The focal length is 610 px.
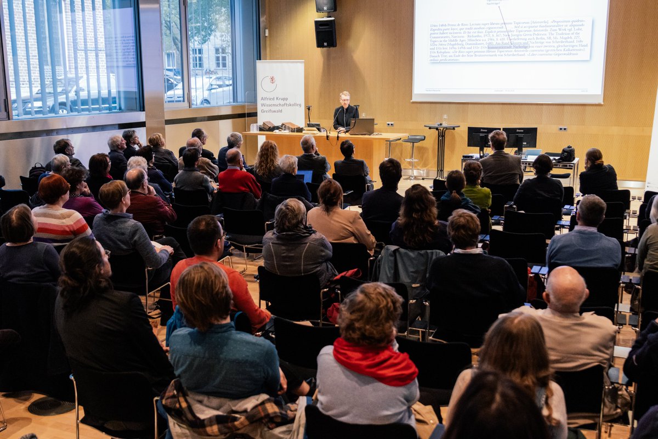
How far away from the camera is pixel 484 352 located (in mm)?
1874

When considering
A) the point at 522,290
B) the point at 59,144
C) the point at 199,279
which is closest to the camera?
the point at 199,279

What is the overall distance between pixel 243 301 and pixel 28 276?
4.22ft

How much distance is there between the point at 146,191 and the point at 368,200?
1978 millimetres

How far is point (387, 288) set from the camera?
231 cm

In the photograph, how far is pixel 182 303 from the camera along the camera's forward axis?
2307 millimetres

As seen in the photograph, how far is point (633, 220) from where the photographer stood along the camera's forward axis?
8594 millimetres

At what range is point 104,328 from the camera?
2584mm

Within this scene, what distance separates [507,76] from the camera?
1131 cm

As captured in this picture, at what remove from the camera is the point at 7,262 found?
3441 mm

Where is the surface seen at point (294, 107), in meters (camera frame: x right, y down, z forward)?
(-0.73, -2.36, 12.76)

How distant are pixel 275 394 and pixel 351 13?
1138 cm

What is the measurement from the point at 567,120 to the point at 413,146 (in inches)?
113

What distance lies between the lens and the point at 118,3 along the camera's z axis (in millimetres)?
10195

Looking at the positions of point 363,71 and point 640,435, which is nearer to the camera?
point 640,435

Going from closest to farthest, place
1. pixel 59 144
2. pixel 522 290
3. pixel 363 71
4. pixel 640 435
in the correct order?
pixel 640 435 → pixel 522 290 → pixel 59 144 → pixel 363 71

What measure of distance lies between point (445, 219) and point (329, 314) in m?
1.79

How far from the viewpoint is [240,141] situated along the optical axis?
27.5 feet

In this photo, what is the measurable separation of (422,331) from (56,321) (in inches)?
81.6

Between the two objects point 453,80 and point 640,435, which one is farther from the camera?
point 453,80

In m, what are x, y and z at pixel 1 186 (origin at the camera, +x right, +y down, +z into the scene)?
(-3.28, -0.33, 6.06)

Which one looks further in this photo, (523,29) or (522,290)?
(523,29)

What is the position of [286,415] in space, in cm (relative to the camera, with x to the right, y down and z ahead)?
(-16, 75, 232)
